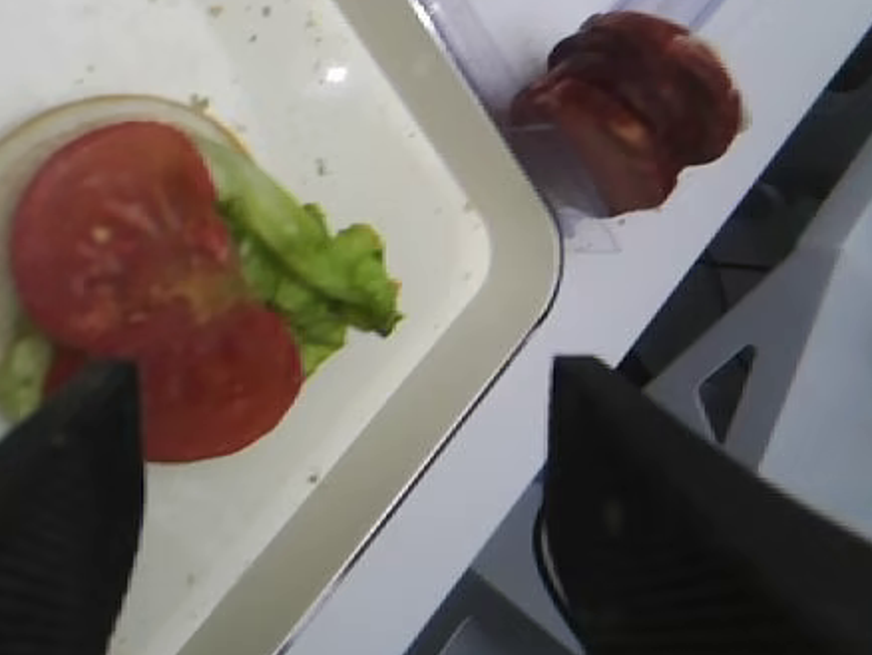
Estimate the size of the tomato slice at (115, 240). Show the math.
Actual span ≈ 5.2 cm
Edges: (81, 137), (150, 345)
Apparent span = sqrt((150 - 81)^2 + (345 - 137)^2) = 219 px
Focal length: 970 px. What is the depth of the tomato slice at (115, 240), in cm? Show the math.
Depth = focal length * actual span / apparent span = 970 * 5.2 / 219 = 23.0 cm
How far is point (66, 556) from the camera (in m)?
0.091
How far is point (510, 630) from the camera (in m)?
0.413
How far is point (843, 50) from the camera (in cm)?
44.7
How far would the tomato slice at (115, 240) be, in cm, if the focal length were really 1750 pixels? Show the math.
Depth = focal length * actual span / apparent span = 1750 * 5.2 / 219 = 41.6 cm
